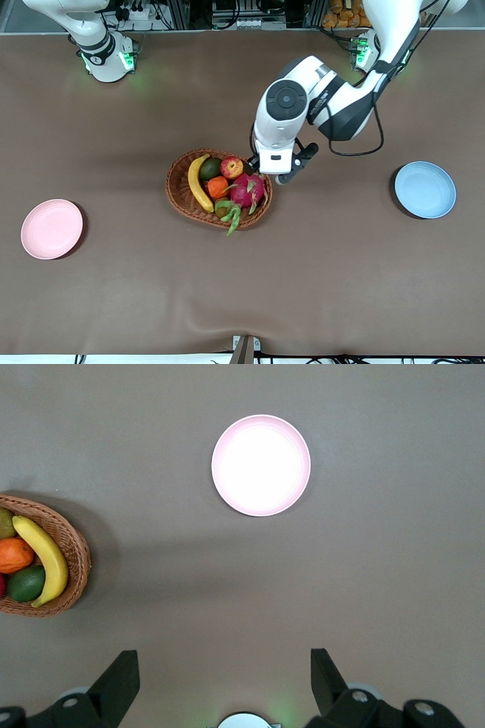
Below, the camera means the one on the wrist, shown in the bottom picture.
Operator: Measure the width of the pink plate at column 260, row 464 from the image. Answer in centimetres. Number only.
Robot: 19.6
